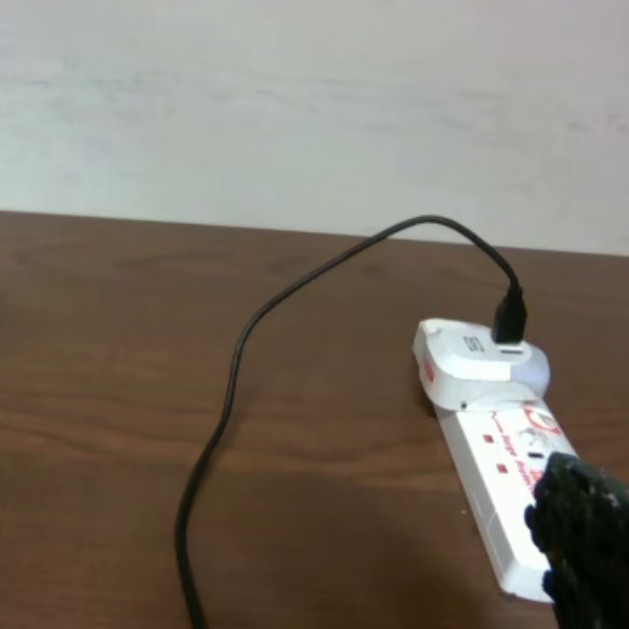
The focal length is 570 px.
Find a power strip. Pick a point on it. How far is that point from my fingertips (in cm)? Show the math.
Where the fingertips would meet: at (234, 520), depth ≈ 9.5 cm
Power strip: at (483, 378), depth ≈ 31.9 cm
Ahead = object depth − fingertip depth = 31.9 − 9.5 = 22.4 cm
Right of the fingertips ≈ 14.0 cm
Down from the fingertips ≈ 0.3 cm
Distance = √(ahead² + right² + down²) = √(22.4² + 14.0² + 0.3²) = 26.4 cm
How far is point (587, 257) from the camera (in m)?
0.587
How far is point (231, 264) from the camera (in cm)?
53.9
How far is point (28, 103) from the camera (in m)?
0.561
